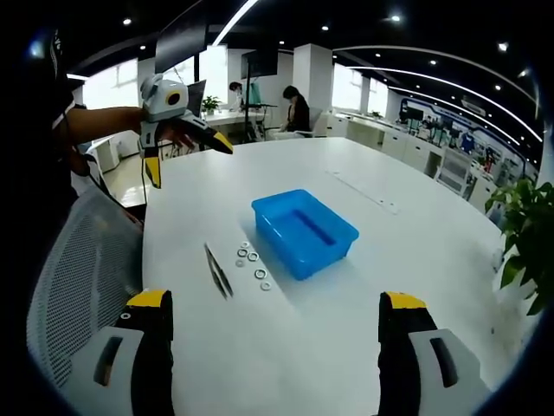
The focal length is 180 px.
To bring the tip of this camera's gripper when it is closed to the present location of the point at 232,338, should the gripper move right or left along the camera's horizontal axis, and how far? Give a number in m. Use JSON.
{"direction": "left", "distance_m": 0.061}

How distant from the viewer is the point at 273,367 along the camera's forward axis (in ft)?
0.50

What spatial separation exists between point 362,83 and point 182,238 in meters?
6.33

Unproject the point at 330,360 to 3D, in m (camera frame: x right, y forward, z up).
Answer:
(0.062, 0.159, -0.179)

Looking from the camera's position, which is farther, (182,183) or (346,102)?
(346,102)

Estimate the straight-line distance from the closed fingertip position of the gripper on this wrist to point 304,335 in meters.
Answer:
0.12

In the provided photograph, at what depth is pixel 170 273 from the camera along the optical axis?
0.825 ft

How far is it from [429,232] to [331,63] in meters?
4.86

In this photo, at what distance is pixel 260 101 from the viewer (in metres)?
1.71

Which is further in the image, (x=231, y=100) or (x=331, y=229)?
(x=231, y=100)

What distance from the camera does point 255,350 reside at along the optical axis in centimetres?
17.1

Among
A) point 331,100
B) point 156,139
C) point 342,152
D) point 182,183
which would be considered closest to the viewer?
point 156,139

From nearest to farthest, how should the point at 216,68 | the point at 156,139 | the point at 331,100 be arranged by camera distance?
the point at 156,139
the point at 216,68
the point at 331,100

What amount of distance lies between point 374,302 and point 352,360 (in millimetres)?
99

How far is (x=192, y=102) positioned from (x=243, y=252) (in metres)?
0.84

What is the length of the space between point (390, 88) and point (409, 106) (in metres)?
2.43

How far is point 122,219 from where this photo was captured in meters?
0.27

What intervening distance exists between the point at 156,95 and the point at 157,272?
28.8 cm

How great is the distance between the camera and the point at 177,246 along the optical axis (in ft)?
0.99

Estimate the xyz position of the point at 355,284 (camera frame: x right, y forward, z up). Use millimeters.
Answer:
(120, 255, -115)

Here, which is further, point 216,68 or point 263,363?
point 216,68

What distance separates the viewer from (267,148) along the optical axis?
821 mm

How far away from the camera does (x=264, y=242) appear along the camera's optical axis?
0.33 metres

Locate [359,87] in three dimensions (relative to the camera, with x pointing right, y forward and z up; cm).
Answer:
(251.7, 434.5, 384.8)

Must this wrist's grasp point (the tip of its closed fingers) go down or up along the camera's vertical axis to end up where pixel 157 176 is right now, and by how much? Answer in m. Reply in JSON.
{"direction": "up", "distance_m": 0.113}

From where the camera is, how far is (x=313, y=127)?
224.6cm

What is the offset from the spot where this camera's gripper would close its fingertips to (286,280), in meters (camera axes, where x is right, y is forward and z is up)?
(0.008, 0.138, -0.042)
